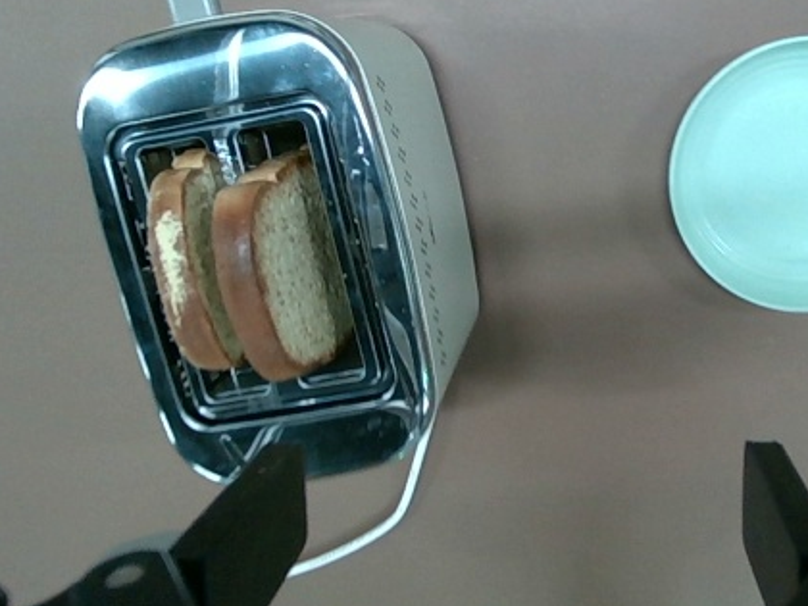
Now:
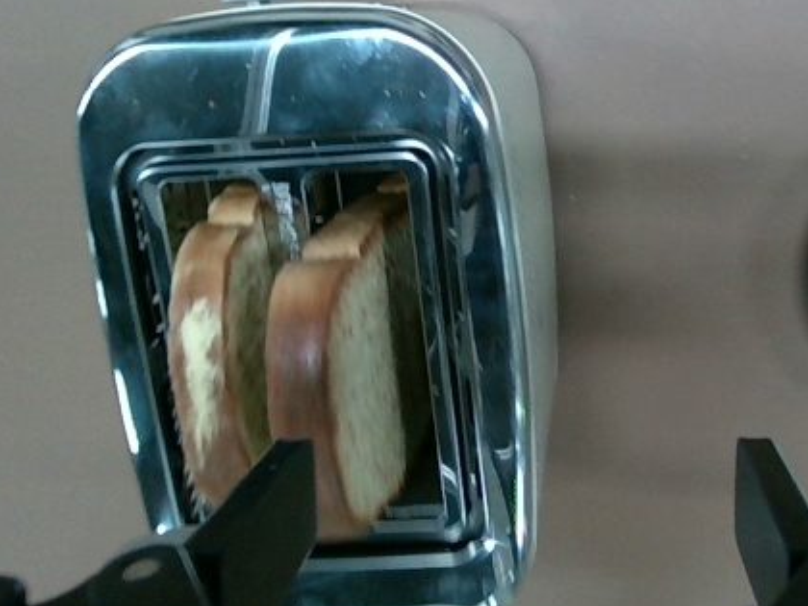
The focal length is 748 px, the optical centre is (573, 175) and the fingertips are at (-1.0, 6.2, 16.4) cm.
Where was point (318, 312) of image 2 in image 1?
[245, 213]
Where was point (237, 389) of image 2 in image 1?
[197, 272]
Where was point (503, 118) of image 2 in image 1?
[371, 78]
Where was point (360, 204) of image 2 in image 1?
[282, 154]
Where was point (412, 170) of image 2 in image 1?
[307, 119]
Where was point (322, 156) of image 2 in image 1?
[247, 118]
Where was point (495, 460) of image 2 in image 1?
[394, 324]
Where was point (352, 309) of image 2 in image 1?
[272, 214]
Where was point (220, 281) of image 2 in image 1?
[179, 199]
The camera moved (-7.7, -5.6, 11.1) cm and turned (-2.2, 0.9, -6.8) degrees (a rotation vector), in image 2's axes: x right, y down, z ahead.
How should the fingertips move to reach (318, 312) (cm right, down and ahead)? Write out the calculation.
In image 1: (245, 213)
Lens distortion: small
Corrected for the turn = (245, 213) rotated by (2.2, -0.9, 6.8) degrees = (230, 144)
Shift in y = 144 - 312 = -168 px
Pixels from centre = 144 - 175 = -31 px
Depth = (focal length * move down - pixels from centre * move ahead) / shift = (748 * (-5.6) - (-31) * 11.1) / (-168) = (-4188.8 - (-344.1)) / (-168) = -3844.7 / (-168) = 22.9 cm
Right of the camera = (x - centre x) * depth / focal length = (318 - 573) * 22.9 / 748 = -7.8 cm
Down from the camera = (y - centre y) * depth / focal length = (312 - 175) * 22.9 / 748 = 4.2 cm
Offset = (right, down, depth) - fingertips = (-7.8, 4.2, 22.9) - (-1.0, 6.2, 16.4) = (-6.8, -2.0, 6.5) cm
Would closing now pinch that exact spot? no
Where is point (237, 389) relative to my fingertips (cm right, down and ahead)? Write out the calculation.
In image 1: (197, 272)
Lens distortion: small
Corrected for the turn = (197, 272) rotated by (2.2, -0.9, 6.8) degrees = (176, 198)
Shift in y = 198 - 389 = -191 px
Pixels from centre = 198 - 175 = 23 px
Depth = (focal length * move down - pixels from centre * move ahead) / shift = (748 * (-5.6) - 23 * 11.1) / (-191) = (-4188.8 - 255.3) / (-191) = -4444.1 / (-191) = 23.3 cm
Right of the camera = (x - centre x) * depth / focal length = (237 - 573) * 23.3 / 748 = -10.5 cm
Down from the camera = (y - centre y) * depth / focal length = (389 - 175) * 23.3 / 748 = 6.7 cm
Offset = (right, down, depth) - fingertips = (-10.5, 6.7, 23.3) - (-1.0, 6.2, 16.4) = (-9.5, 0.5, 6.9) cm
Would closing now pinch that exact spot? no
